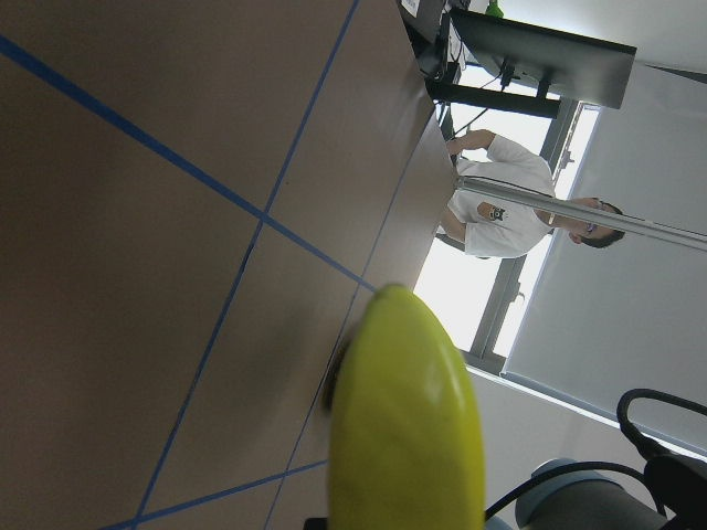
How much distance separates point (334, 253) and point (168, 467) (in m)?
0.41

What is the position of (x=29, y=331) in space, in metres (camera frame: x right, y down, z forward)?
(-0.263, 0.053, 0.415)

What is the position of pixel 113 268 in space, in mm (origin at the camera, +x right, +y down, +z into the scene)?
(-221, 2, 471)

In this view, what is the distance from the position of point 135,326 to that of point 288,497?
0.67 meters

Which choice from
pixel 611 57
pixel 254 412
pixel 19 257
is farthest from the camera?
pixel 611 57

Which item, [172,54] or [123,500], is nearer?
[172,54]

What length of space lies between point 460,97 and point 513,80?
13.8 centimetres

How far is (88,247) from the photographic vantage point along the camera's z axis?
44.0cm

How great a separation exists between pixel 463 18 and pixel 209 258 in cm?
66.0

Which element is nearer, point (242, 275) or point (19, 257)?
point (19, 257)

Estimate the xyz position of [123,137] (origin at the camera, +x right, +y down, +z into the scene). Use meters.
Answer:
(-0.196, -0.110, 0.436)

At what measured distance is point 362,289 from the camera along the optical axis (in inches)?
41.33

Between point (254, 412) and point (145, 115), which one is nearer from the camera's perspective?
point (145, 115)

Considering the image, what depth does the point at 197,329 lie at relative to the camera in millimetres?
608

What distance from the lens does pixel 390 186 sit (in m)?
1.01

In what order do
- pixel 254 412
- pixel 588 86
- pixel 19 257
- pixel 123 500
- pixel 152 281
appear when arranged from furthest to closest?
pixel 588 86 → pixel 254 412 → pixel 123 500 → pixel 152 281 → pixel 19 257

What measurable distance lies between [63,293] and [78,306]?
2.2 centimetres

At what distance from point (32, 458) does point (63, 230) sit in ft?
0.70

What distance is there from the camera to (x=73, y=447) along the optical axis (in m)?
0.49

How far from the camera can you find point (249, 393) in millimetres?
768

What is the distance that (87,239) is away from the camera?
17.16 inches

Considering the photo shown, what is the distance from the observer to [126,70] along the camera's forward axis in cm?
41.9

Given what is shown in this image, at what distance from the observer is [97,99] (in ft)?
1.33
